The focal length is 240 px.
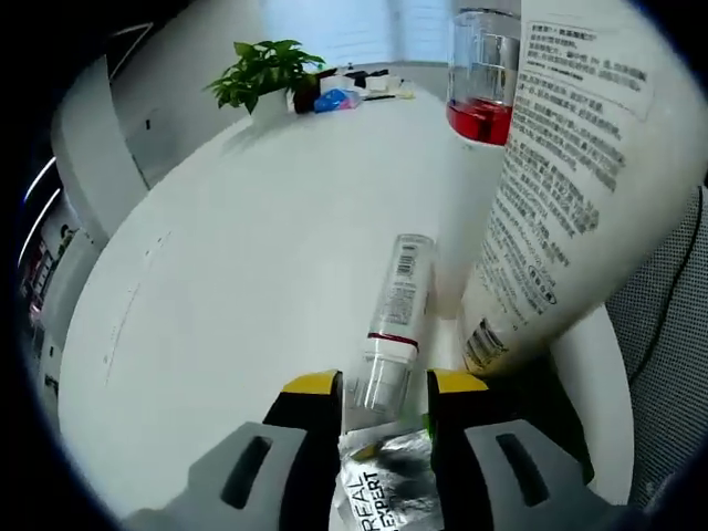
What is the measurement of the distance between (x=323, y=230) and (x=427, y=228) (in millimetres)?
100

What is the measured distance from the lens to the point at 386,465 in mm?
95

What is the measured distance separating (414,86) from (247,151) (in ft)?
2.907

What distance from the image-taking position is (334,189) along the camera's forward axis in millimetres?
271

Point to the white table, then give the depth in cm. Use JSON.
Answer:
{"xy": [243, 254], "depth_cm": 21.5}

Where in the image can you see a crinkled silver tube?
(382,476)

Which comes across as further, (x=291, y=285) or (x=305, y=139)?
(x=305, y=139)

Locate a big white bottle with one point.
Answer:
[575, 166]

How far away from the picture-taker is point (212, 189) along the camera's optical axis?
0.349m

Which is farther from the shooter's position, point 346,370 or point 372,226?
point 372,226

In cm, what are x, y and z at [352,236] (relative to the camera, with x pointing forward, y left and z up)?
(21.3, 2.2, 3.3)

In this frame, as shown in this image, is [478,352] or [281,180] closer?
[478,352]

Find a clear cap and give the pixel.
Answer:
(483, 66)

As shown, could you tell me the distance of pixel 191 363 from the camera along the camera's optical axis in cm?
14.0

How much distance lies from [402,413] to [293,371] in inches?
2.92

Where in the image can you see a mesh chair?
(664,321)

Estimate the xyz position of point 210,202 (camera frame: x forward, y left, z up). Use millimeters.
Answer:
(313, 283, 118)

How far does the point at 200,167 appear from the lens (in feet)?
1.626

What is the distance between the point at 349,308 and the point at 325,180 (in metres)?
0.198

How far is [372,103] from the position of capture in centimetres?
63.6

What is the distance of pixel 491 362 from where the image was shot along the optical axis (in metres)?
0.079

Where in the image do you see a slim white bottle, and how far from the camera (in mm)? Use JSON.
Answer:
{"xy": [393, 315], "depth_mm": 127}

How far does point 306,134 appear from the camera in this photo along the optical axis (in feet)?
1.518
